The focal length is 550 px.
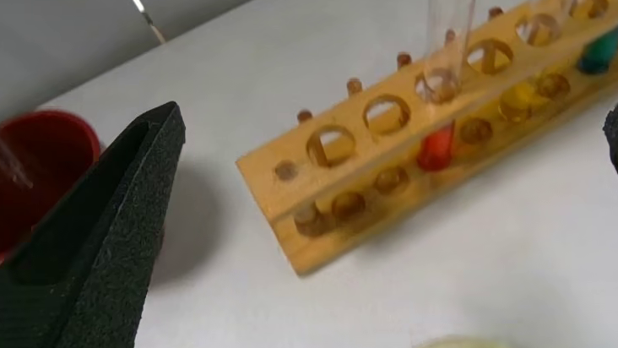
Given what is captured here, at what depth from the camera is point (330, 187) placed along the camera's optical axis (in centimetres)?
24.5

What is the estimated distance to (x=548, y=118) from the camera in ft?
1.047

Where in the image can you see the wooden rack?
(550,83)

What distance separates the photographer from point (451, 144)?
296 millimetres

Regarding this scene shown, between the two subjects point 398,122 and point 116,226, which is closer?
point 116,226

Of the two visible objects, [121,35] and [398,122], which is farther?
[121,35]

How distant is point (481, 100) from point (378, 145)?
0.180ft

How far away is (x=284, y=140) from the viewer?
0.836 ft

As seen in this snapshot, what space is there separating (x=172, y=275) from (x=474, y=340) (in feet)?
0.578

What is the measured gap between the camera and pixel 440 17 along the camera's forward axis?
0.689 ft

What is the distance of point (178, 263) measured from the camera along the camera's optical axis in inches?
13.25

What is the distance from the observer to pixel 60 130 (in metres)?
0.297

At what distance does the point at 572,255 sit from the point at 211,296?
204mm

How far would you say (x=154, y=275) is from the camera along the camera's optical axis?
13.24 inches

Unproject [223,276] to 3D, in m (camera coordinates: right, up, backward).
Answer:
(-0.049, -0.059, -0.327)

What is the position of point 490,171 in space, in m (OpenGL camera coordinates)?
(0.110, 0.001, -0.323)

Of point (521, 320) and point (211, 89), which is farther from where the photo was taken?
point (211, 89)

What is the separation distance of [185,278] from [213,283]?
0.018 metres
